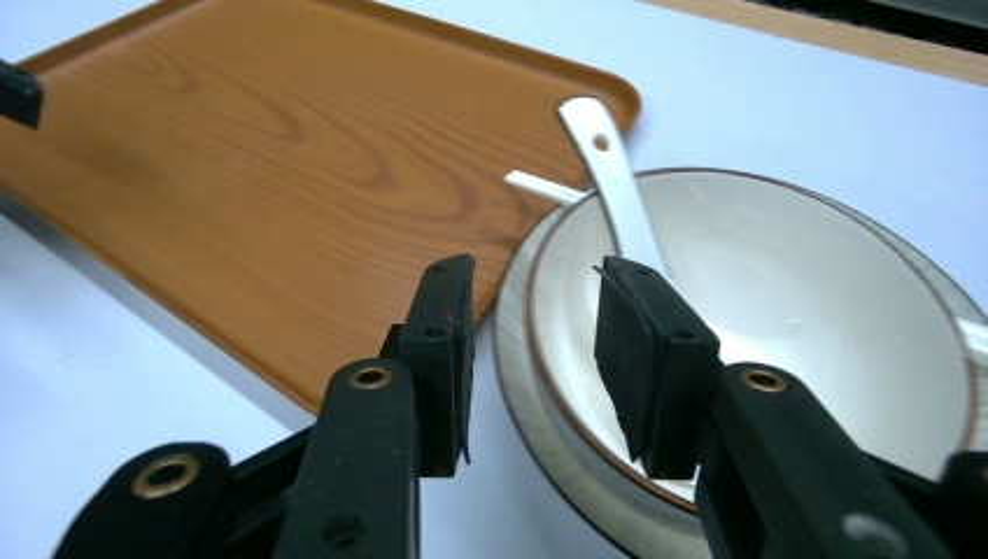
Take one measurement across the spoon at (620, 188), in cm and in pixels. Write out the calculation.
Actual size ~ 1.3 cm
Endpoints: (601, 197), (636, 182)
Size in pixels = sqrt((636 - 601)**2 + (197 - 182)**2) = 38 px
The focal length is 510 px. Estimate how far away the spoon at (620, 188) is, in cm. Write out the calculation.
Distance from the camera = focal length * actual size / size in pixels = 510 * 1.3 / 38 = 17.4 cm
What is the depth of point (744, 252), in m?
0.182
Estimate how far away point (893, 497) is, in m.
0.050
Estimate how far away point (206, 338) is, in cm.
22.0
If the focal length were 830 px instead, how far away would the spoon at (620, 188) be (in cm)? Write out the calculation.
Distance from the camera = focal length * actual size / size in pixels = 830 * 1.3 / 38 = 28.4 cm
